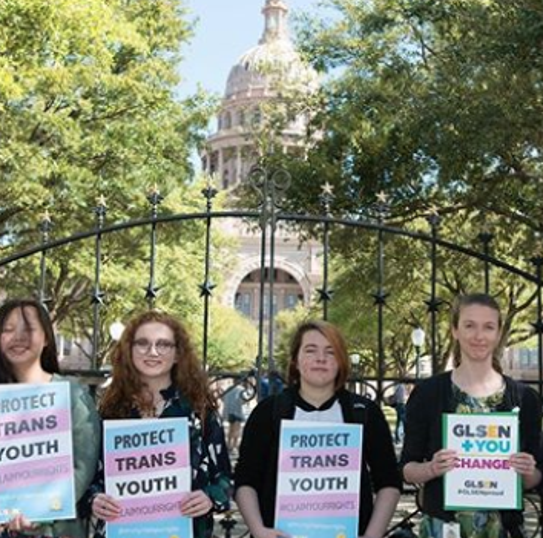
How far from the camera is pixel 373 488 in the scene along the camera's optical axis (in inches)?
154

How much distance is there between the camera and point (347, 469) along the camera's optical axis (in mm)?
3735

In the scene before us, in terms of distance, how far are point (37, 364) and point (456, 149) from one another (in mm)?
11677

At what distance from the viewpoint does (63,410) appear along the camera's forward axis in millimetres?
3669

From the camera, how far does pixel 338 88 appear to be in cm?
1780

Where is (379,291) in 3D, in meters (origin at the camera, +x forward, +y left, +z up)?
(5.81, -0.68, -0.15)

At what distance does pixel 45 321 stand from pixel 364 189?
12905 millimetres

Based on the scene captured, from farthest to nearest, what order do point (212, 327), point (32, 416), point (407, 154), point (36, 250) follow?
point (212, 327) > point (407, 154) > point (36, 250) > point (32, 416)

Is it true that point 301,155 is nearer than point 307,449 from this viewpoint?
No

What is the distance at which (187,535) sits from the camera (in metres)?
3.54

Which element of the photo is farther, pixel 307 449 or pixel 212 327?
pixel 212 327

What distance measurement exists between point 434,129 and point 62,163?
769 cm

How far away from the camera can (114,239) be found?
1968cm

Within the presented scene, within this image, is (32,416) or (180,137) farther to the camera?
(180,137)

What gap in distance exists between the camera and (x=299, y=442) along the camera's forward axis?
3.75 m

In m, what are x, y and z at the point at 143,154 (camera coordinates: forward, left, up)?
(20.01, 2.69, 2.40)

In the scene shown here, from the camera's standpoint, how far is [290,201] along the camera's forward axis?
55.2 feet

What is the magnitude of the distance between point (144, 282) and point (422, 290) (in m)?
6.86

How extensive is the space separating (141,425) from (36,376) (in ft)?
1.80

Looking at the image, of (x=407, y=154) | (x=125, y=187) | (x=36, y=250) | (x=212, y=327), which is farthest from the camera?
(x=212, y=327)

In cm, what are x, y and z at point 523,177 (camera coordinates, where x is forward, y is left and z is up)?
(1578, -427, 155)

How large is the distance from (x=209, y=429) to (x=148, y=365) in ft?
1.20

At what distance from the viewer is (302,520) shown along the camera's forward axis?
3.66 metres
